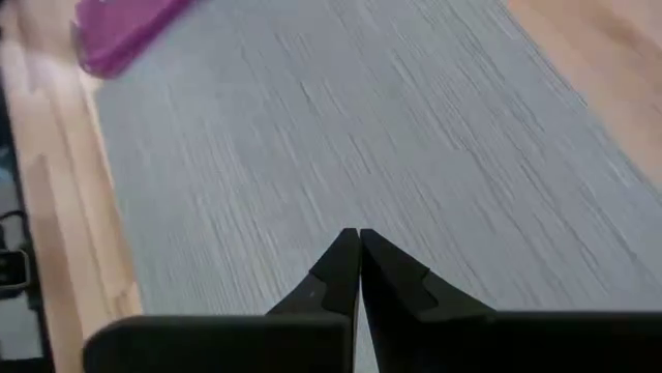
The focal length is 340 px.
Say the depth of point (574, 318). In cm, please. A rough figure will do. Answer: 4 cm
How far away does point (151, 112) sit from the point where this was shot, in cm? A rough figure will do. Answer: 33 cm
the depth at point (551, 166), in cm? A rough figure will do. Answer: 18 cm
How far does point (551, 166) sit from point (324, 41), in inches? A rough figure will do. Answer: 7 in
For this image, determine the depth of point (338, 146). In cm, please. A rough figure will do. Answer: 24 cm
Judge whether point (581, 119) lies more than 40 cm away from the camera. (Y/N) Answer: N
